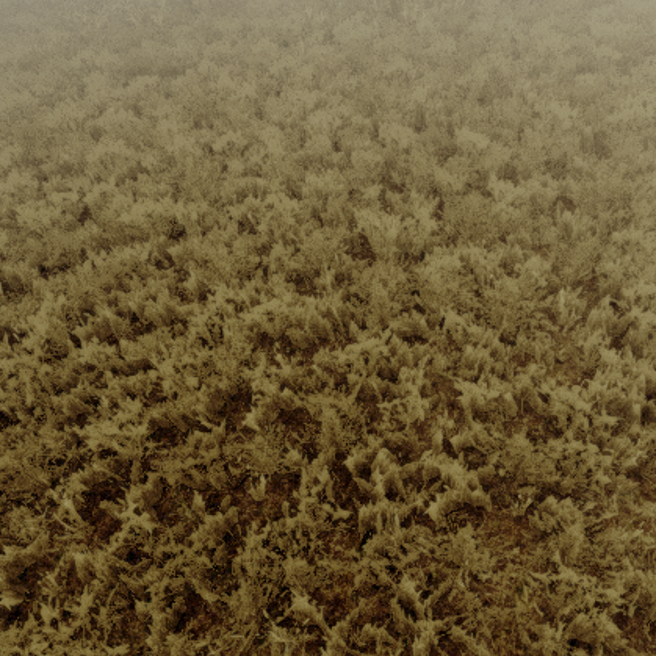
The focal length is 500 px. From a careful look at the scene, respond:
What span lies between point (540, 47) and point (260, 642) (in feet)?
31.4

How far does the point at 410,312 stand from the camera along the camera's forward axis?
5271mm

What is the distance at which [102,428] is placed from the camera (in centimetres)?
435

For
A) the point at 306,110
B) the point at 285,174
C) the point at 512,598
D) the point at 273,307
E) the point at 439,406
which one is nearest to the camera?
the point at 512,598

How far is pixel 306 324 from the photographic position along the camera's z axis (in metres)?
5.35

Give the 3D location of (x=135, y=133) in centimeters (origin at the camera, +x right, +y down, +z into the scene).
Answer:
(-320, -327, 822)

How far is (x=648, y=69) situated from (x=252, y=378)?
316 inches

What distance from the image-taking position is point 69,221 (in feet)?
23.6

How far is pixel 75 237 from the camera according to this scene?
6592mm

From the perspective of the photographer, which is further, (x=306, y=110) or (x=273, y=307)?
(x=306, y=110)

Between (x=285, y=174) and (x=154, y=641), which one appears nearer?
(x=154, y=641)

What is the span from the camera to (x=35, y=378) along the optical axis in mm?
5341

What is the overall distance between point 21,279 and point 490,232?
5.94 metres

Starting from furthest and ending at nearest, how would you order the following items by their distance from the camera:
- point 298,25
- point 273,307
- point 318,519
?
point 298,25 → point 273,307 → point 318,519

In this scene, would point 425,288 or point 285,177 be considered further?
point 285,177

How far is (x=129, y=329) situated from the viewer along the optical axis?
19.2 feet

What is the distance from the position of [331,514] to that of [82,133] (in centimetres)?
808

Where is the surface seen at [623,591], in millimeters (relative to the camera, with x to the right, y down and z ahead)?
(1909, 1666, 3338)

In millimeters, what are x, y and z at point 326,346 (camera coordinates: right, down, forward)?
(-4, 171, 5346)

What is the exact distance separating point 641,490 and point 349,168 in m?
5.52

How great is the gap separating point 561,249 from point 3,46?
47.6ft

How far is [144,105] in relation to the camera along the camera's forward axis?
377 inches

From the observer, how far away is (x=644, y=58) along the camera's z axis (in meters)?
8.25
